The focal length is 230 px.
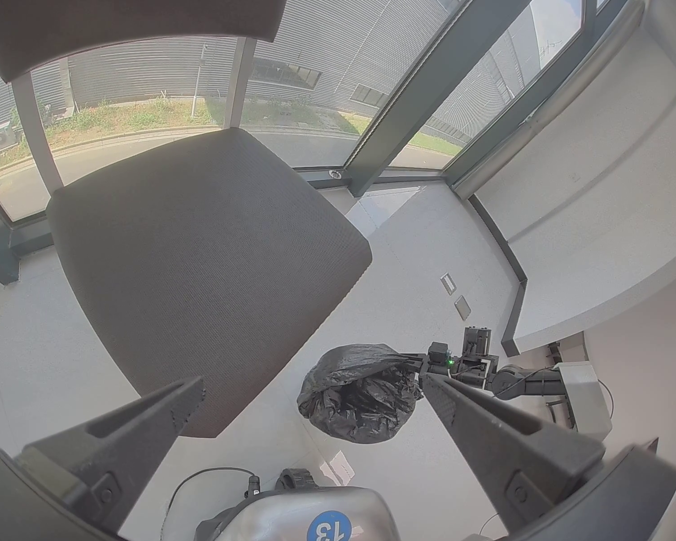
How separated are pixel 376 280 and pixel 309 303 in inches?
29.77

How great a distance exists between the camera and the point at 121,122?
0.35m

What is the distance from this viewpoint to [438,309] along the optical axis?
3.821 ft

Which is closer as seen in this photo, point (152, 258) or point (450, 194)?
point (152, 258)

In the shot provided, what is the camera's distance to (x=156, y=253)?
0.21 meters

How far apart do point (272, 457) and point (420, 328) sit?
795 mm

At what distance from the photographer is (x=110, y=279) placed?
0.17 meters

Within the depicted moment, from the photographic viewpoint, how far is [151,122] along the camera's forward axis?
0.41m

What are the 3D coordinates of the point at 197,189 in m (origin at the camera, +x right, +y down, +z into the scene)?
(-0.194, -0.115, 0.277)

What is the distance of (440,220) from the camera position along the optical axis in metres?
1.66

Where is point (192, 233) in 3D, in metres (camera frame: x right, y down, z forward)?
(-0.177, -0.046, 0.246)

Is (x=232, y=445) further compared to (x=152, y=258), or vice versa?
(x=232, y=445)

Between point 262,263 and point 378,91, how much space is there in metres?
0.92

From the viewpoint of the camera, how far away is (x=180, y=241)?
0.771 ft

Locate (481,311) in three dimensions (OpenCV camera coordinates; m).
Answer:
(0.958, 0.267, 1.422)

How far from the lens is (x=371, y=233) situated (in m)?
1.15

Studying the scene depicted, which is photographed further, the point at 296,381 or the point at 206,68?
the point at 296,381

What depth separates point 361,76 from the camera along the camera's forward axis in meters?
0.69

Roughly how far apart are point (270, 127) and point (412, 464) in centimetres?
131.0

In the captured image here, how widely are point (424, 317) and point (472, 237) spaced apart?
118.8cm

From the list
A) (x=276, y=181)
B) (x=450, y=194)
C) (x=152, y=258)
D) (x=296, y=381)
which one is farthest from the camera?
(x=450, y=194)

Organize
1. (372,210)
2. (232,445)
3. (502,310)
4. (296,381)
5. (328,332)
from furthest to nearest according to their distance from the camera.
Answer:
(502,310) → (372,210) → (328,332) → (296,381) → (232,445)

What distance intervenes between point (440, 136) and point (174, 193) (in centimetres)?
174.4
